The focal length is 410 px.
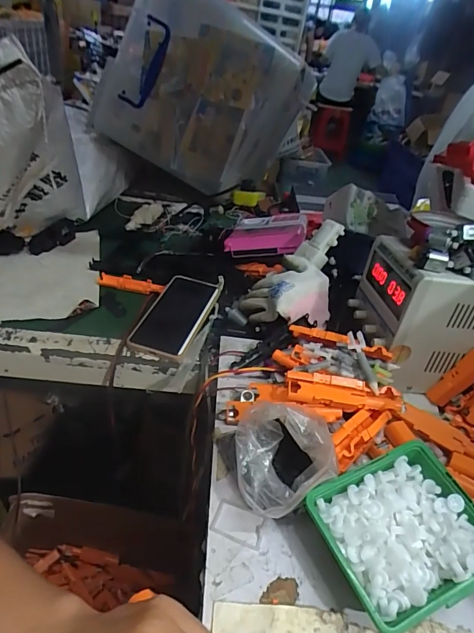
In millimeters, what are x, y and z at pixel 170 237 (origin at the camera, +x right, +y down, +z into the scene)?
(-126, -147, 799)

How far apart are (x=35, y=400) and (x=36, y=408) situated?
0.028 m

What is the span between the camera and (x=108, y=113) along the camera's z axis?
0.854 metres

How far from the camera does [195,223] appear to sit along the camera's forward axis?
83.4cm

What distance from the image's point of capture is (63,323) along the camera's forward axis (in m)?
0.568

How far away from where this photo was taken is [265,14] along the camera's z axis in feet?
3.647

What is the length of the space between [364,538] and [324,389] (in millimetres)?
151

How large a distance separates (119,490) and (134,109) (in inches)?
34.44

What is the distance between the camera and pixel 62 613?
230mm

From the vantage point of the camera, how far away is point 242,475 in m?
0.341

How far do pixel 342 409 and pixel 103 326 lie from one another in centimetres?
34.0

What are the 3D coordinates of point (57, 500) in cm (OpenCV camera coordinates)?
(-32.8, 33.7, 73.0)

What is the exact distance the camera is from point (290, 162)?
2.746 meters

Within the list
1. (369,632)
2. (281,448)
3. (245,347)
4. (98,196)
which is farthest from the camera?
(98,196)

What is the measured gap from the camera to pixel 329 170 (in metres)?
2.697

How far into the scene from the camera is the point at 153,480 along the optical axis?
1030 mm

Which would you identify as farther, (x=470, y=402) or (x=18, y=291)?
(x=18, y=291)

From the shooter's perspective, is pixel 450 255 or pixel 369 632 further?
pixel 450 255

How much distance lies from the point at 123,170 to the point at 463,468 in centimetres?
82.8

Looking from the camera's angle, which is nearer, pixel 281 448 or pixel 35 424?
pixel 281 448

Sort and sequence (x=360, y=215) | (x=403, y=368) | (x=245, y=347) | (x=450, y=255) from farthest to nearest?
(x=360, y=215), (x=245, y=347), (x=403, y=368), (x=450, y=255)

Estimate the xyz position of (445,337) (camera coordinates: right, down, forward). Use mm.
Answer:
(224, 24, 445)

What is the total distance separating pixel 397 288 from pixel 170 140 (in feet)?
2.001
